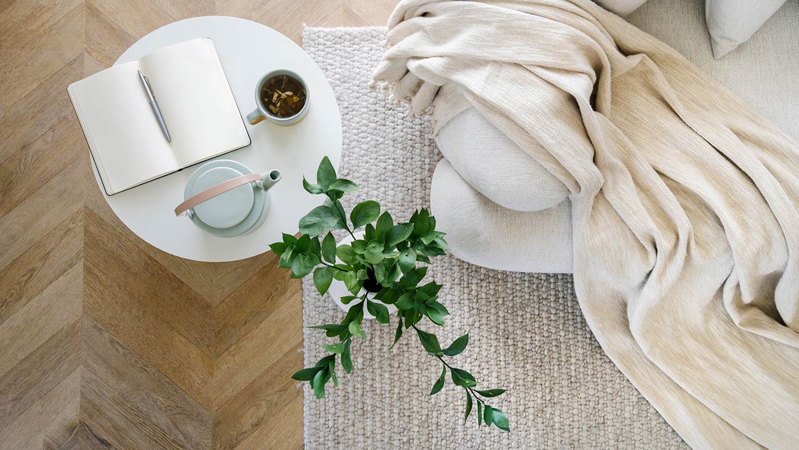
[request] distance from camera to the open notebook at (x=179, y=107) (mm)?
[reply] 1219 mm.
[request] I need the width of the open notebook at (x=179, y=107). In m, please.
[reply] 0.272 m.
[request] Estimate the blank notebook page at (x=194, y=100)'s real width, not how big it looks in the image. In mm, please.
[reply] 150 mm.
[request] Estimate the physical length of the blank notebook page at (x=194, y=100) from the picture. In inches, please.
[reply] 8.4 in.
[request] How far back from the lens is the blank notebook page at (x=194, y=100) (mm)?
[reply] 1223 mm.
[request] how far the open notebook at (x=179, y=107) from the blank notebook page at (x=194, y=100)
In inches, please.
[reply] 1.2 in.
